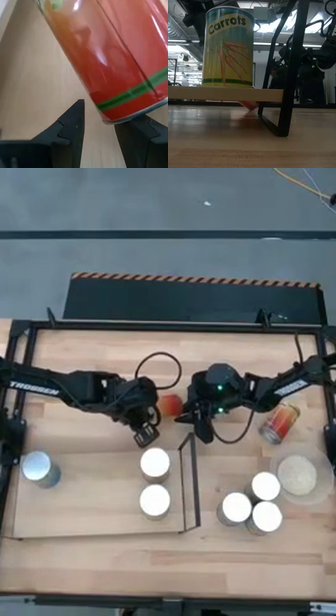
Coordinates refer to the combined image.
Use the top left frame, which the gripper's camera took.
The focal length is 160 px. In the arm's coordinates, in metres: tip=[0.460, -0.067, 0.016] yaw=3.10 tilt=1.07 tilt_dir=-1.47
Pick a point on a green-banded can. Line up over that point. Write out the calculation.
Green-banded can: pixel (135, 51)
Going straight down, the gripper lands at: (102, 106)
Offset right in the image ~ 0.023 m
Offset up in the image ~ -0.002 m
Image right, in the arm's axes = (cos(yaw), sin(yaw)) = (cos(3.10), sin(3.10)) = (-0.999, 0.042)
Image up, in the arm's axes = (-sin(yaw), cos(yaw)) = (-0.042, -0.999)
Move = offset right * image right + offset up * image up = 0.023 * (-0.999, 0.042) + (-0.002) * (-0.042, -0.999) = (-0.023, 0.003) m
New position = tip + move = (0.460, -0.067) + (-0.023, 0.003) = (0.437, -0.064) m
Distance to move = sqrt((-0.023)**2 + 0.003**2) = 0.023 m
Lined up already (within 0.02 m)? 0.023 >= 0.02, so no
